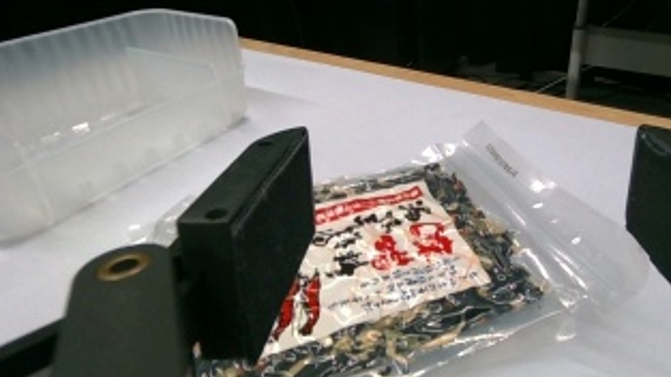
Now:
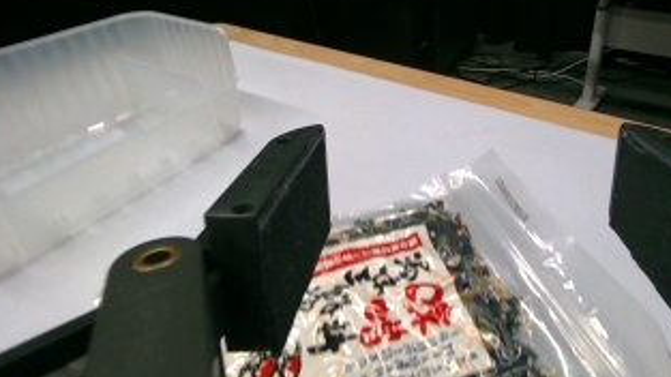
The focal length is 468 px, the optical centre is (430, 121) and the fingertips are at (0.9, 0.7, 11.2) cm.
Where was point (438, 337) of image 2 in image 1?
[441, 262]
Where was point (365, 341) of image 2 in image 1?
[377, 266]
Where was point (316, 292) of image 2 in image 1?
[329, 232]
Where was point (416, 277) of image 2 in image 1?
[419, 218]
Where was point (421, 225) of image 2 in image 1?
[420, 181]
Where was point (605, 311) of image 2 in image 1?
[588, 237]
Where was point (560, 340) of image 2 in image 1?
[549, 261]
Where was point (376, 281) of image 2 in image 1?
[382, 222]
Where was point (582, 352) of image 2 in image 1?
[569, 269]
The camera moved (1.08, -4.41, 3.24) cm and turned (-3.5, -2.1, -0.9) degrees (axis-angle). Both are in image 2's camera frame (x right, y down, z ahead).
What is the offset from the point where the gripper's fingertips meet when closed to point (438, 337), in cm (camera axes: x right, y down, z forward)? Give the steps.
Same point in image 1: (441, 262)
Lens distortion: small
Without the rotation = (441, 262) rotated by (3.5, 2.1, 0.9) degrees = (456, 232)
Shift in y = 232 - 337 = -105 px
Pixels from centre = 232 - 121 = 111 px
Depth = (focal length * move down - pixels from centre * move ahead) / shift = (468 * (-4.41) - 111 * 3.24) / (-105) = (-2063.88 - 359.64) / (-105) = -2423.52 / (-105) = 23.1 cm
Right of the camera = (x - centre x) * depth / focal length = (438 - 430) * 23.1 / 468 = 0.4 cm
Down from the camera = (y - centre y) * depth / focal length = (337 - 121) * 23.1 / 468 = 10.7 cm
From the fingertips = (right, down, depth) - fingertips = (0.4, 10.7, 23.1) - (0.9, 0.7, 11.2) = (-0.5, 10.0, 11.9) cm
Would the fingertips close on that exact spot? no
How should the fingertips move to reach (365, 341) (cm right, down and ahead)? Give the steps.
Same point in image 1: (377, 266)
Lens distortion: small
Without the rotation = (377, 266) rotated by (3.5, 2.1, 0.9) degrees = (393, 234)
Shift in y = 234 - 341 = -107 px
Pixels from centre = 234 - 121 = 113 px
Depth = (focal length * move down - pixels from centre * move ahead) / shift = (468 * (-4.41) - 113 * 3.24) / (-107) = (-2063.88 - 366.12) / (-107) = -2430 / (-107) = 22.7 cm
Right of the camera = (x - centre x) * depth / focal length = (365 - 430) * 22.7 / 468 = -3.2 cm
Down from the camera = (y - centre y) * depth / focal length = (341 - 121) * 22.7 / 468 = 10.7 cm
From the fingertips = (right, down, depth) - fingertips = (-3.2, 10.7, 22.7) - (0.9, 0.7, 11.2) = (-4.1, 10.0, 11.5) cm
Would the fingertips close on that exact spot? no
